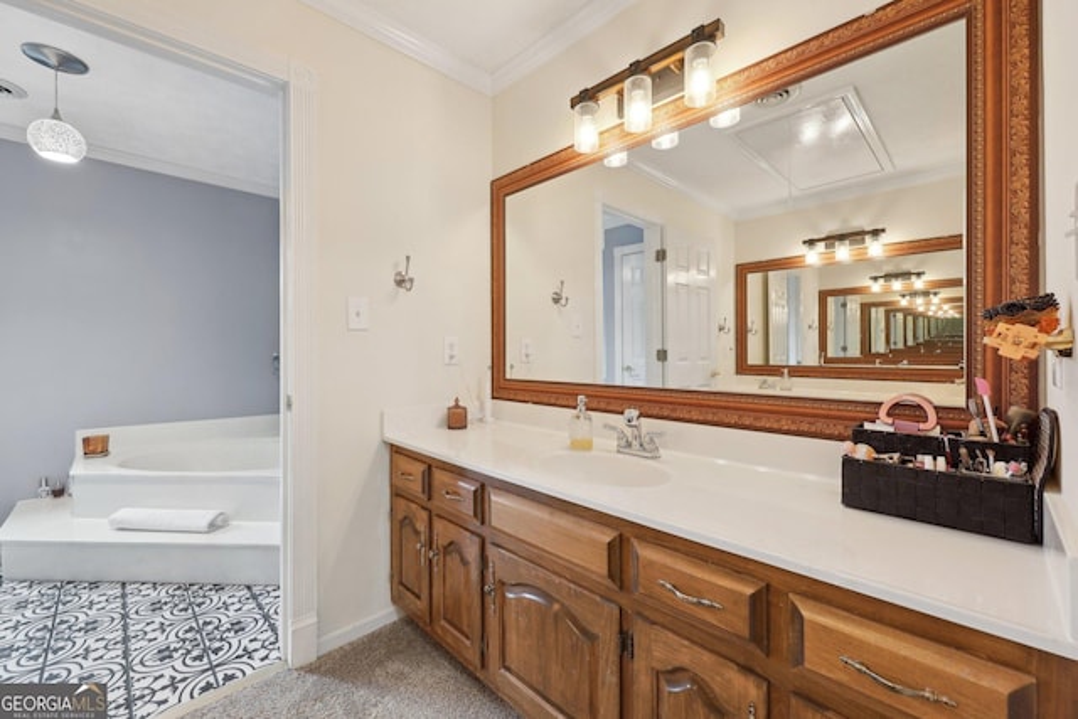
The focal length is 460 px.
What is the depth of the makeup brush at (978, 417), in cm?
93.8
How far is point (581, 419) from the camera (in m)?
1.665
